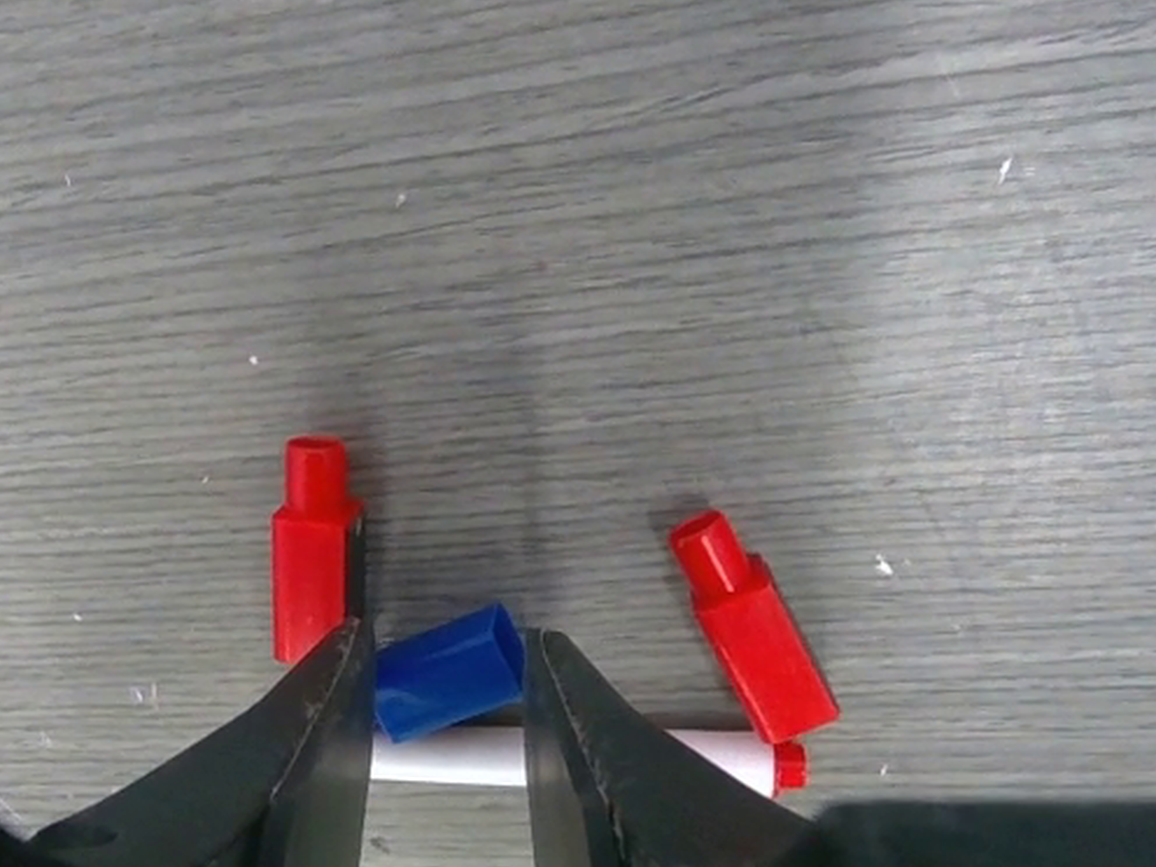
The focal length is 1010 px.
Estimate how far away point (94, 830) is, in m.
0.075
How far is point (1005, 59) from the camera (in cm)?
12.6
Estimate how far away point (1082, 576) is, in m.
0.144
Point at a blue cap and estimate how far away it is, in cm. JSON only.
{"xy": [450, 670], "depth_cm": 14.9}
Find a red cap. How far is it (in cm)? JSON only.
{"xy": [746, 623], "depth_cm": 14.1}
